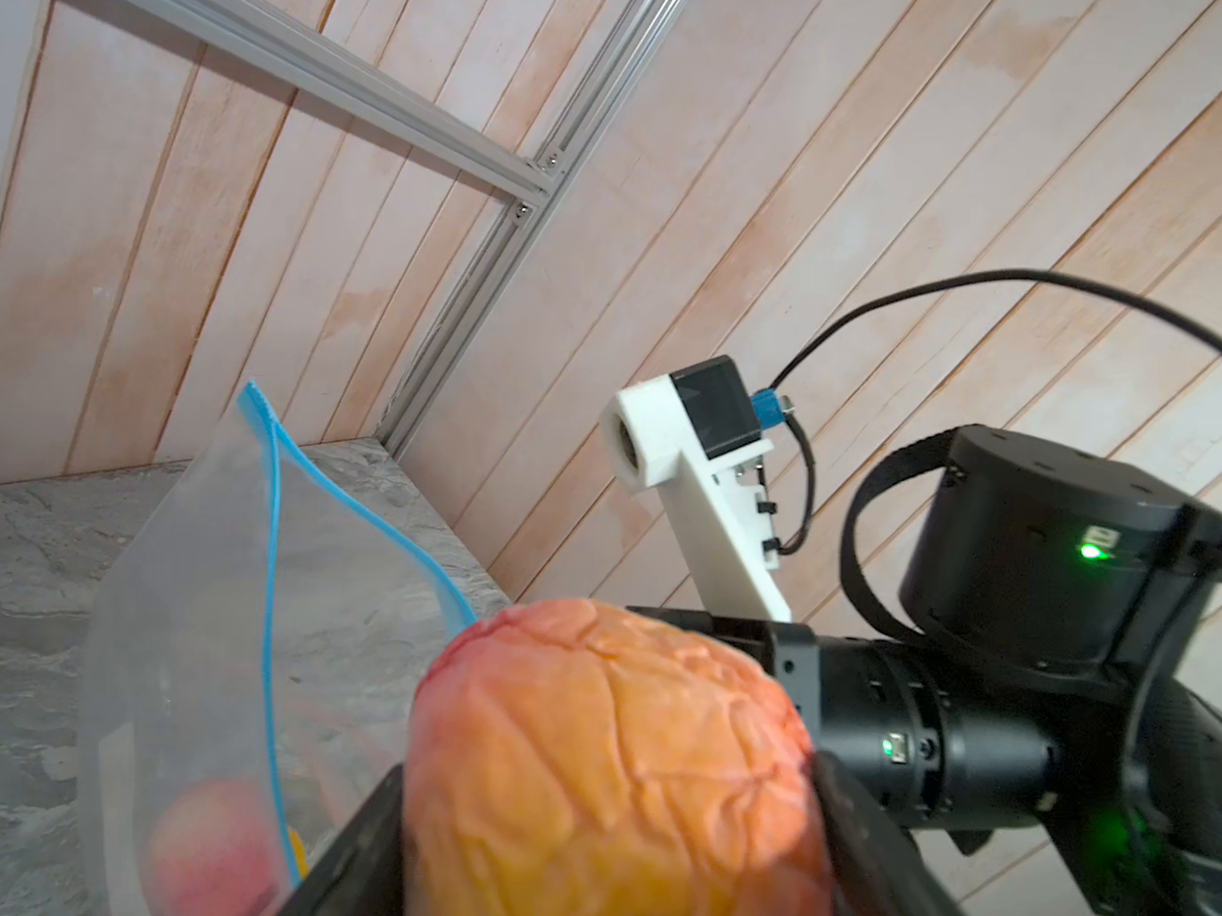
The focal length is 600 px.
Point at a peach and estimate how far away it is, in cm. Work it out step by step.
Pixel: (614, 784)
Opposite edges: (405, 781), (811, 781)
Size in the image = 811 - 405 = 406 px
Real size ≈ 4.9 cm
Distance = focal length * real size / size in the image = 600 * 4.9 / 406 = 7.2 cm
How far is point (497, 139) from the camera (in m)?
0.585
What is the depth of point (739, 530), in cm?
18.4
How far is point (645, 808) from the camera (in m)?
0.066
